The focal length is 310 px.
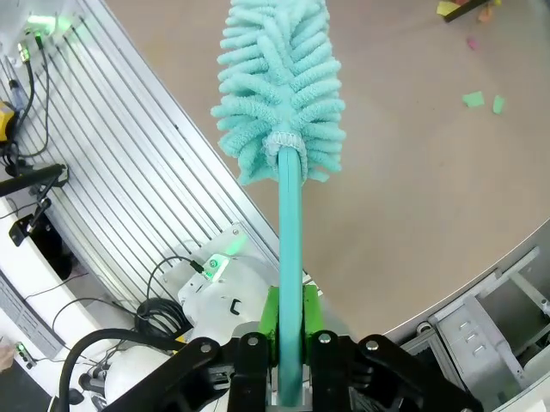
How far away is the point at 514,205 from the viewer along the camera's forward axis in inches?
16.39

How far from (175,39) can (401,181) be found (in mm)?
386

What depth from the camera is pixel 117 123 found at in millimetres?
564

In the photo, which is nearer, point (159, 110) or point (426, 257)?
point (426, 257)

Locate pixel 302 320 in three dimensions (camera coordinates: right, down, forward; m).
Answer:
(0.012, 0.044, 0.120)

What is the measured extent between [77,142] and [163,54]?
1.127 ft

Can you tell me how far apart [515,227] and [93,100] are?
85.6 centimetres

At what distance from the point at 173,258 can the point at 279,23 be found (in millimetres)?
581

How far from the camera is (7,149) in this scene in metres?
0.583

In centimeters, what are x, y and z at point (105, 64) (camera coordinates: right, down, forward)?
(-34.7, -30.5, 52.6)

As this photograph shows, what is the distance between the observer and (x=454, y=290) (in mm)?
478

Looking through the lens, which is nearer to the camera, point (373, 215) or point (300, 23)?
point (300, 23)

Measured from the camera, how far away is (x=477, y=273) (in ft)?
1.521

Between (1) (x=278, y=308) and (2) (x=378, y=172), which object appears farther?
(2) (x=378, y=172)

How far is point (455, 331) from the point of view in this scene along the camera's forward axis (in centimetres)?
135.1

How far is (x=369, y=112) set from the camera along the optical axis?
39.6 cm

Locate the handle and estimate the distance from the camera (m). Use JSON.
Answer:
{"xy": [290, 257], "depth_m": 0.124}

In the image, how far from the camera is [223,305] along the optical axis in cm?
49.0
